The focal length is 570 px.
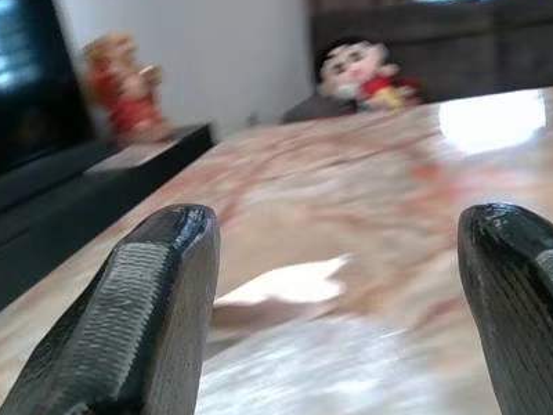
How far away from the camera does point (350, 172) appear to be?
668 millimetres

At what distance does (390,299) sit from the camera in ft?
1.23

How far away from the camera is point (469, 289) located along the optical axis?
101mm

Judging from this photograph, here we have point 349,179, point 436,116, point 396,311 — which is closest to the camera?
point 396,311

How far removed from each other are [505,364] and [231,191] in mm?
621

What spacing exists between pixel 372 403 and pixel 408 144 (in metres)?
0.55

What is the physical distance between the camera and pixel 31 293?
0.52 metres

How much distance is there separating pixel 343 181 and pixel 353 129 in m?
0.28

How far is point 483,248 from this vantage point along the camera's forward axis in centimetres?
9.2

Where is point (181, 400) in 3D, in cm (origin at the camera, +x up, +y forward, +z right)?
(-2.4, 7.3, -1.2)

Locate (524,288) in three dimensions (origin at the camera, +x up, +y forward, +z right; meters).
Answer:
(-0.011, 0.074, 0.033)

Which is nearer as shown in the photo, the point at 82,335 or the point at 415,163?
the point at 82,335

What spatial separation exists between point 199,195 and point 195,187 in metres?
0.04

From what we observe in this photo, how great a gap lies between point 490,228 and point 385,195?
486 mm

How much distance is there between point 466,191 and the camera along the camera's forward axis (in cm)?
53.3

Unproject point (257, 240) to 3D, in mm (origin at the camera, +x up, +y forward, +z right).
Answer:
(-29, 525, -17)

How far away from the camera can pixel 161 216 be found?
8.8 centimetres

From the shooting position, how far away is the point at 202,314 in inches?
3.46

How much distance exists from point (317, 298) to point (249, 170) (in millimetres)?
452

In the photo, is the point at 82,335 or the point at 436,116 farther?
the point at 436,116

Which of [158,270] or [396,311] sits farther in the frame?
[396,311]

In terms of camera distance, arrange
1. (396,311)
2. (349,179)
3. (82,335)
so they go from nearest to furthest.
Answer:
(82,335), (396,311), (349,179)

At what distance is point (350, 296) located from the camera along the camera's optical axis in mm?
391
